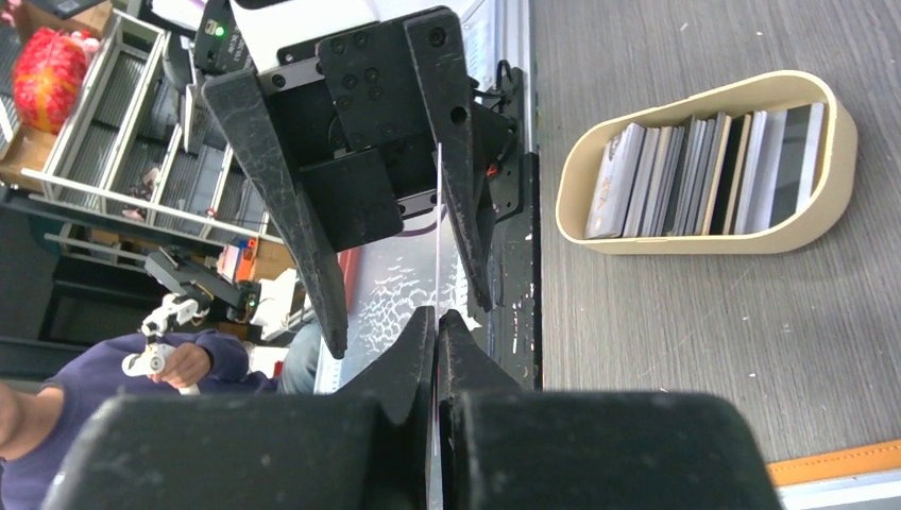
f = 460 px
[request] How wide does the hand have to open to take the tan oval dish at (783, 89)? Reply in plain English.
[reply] Close to 10.6 cm.
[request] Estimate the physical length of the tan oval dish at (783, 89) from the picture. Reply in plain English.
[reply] It's about 19.0 cm long.
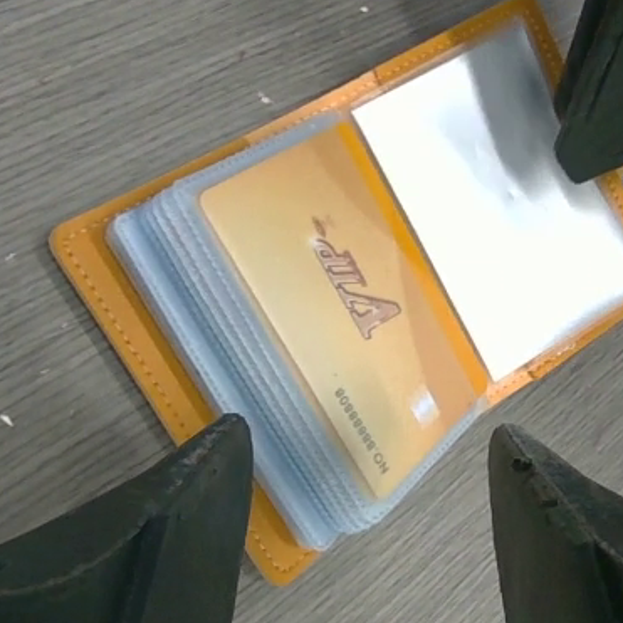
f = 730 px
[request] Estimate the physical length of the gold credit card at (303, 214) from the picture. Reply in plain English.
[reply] It's about 8.4 cm long.
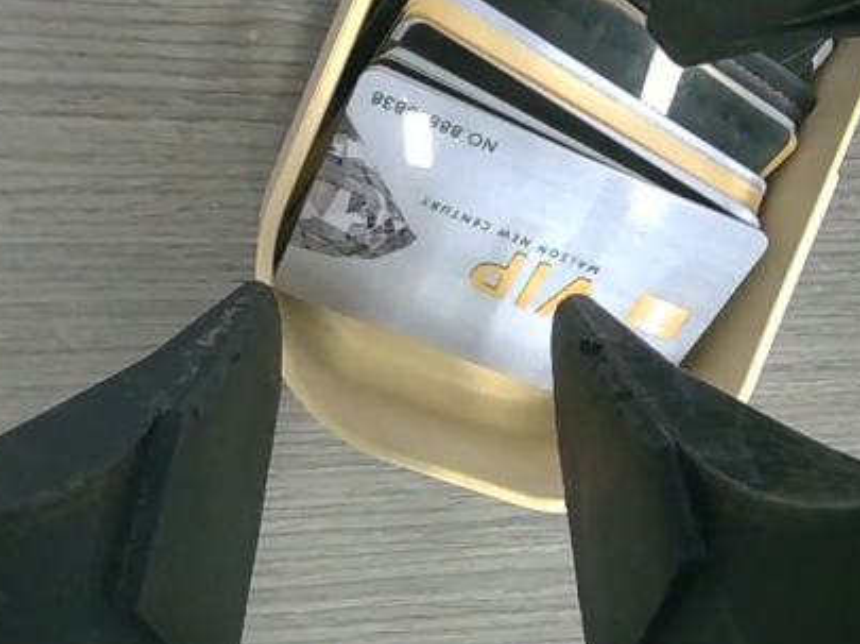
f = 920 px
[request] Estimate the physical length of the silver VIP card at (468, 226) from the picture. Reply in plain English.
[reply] It's about 8.5 cm long.
